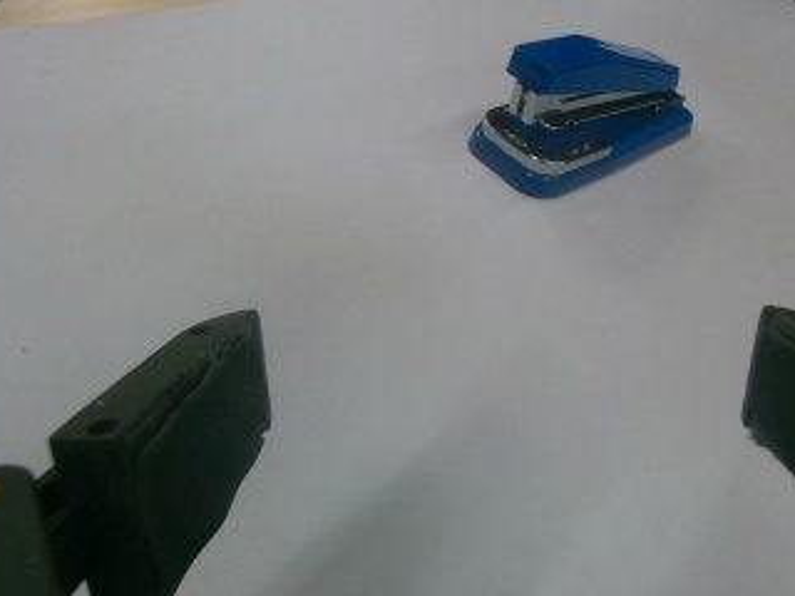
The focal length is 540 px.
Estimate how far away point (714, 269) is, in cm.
22.9
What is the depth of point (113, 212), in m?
0.203
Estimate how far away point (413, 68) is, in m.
0.317
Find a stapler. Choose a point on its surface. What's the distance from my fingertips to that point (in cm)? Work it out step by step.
Where the fingertips would meet: pixel (501, 329), depth ≈ 11.2 cm
Stapler: pixel (592, 115), depth ≈ 25.5 cm
Forward = object depth - fingertip depth = 25.5 - 11.2 = 14.3 cm
Right of the fingertips ≈ 5.7 cm
Down from the fingertips ≈ -9.3 cm
Straight-line distance = sqrt(forward^2 + right^2 + down^2) = sqrt(14.3^2 + 5.7^2 + (-9.3)^2) = 18.0 cm
